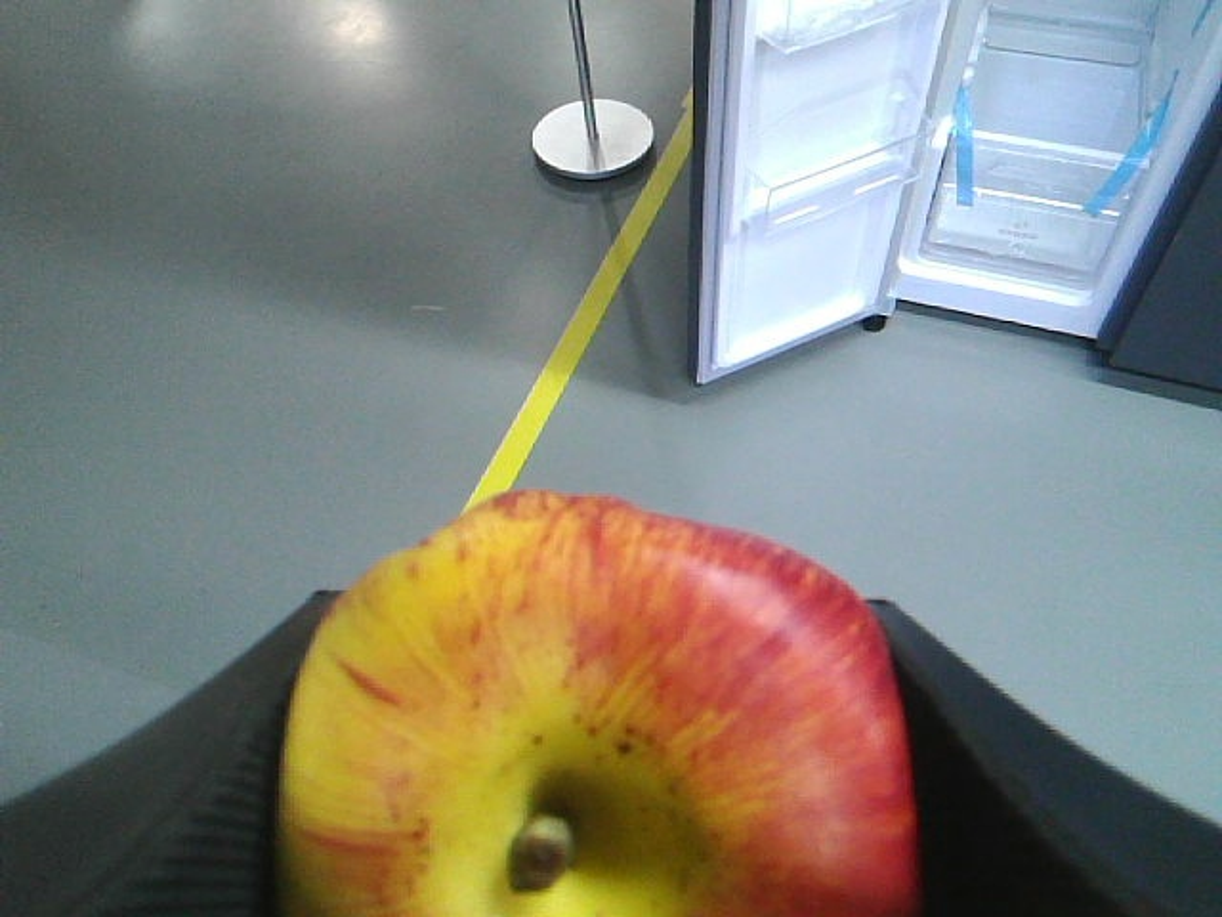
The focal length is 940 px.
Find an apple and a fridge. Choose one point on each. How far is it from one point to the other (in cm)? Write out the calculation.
Apple: at (583, 705), depth ~ 8.9 cm
Fridge: at (974, 157), depth ~ 152.2 cm
Difference in the image plane ~ 74.9 cm
Depth difference = 152.2 - 8.9 = 143.3 cm
Distance = sqrt(difference in the image plane**2 + depth difference**2) = sqrt(74.9**2 + 143.3**2) = 161.7 cm
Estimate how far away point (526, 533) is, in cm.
9.6
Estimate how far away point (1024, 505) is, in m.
1.474
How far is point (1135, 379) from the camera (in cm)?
161.7
